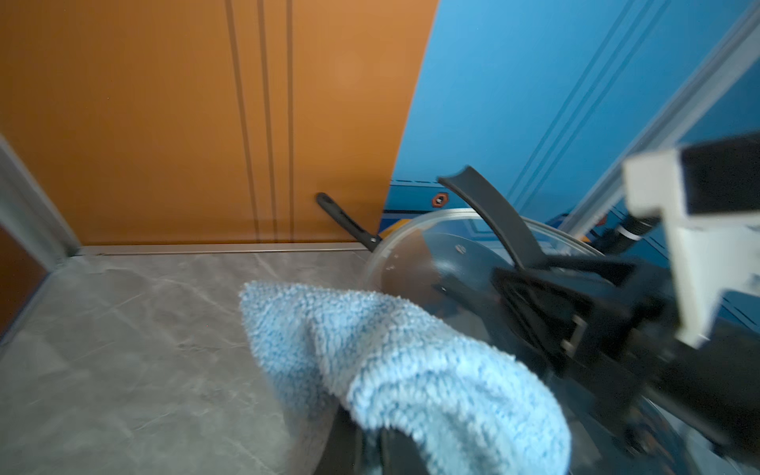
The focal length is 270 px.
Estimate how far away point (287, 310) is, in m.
0.091
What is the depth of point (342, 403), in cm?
7.1
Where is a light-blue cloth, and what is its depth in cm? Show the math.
Position in the image: (360, 347)
Endpoints: (240, 306), (569, 456)
Apparent span = √((569 − 240)² + (456 − 306)²) = 362 px
Real span ≈ 10.7 cm
Depth = focal length × real span / apparent span = 270 × 10.7 / 362 = 8.0 cm
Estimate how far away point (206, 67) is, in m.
0.368
